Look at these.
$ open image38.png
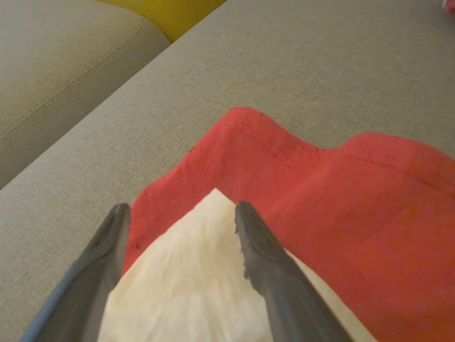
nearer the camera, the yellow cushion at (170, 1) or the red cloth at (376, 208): red cloth
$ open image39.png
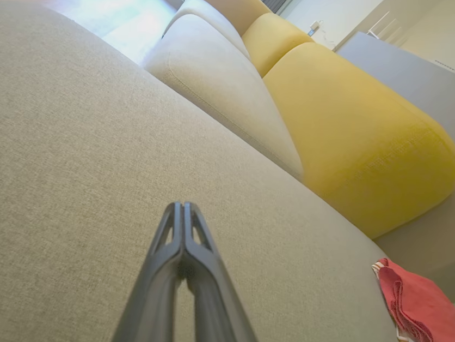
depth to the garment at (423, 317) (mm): 454
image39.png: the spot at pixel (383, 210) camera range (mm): 884
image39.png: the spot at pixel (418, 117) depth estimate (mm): 809
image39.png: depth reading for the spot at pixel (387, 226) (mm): 926
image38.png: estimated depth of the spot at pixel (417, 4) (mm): 281
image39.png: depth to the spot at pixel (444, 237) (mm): 847
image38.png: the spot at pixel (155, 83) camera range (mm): 272
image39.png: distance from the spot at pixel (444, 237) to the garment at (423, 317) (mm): 502
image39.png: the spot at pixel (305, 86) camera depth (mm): 1283
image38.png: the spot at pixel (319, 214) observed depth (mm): 154
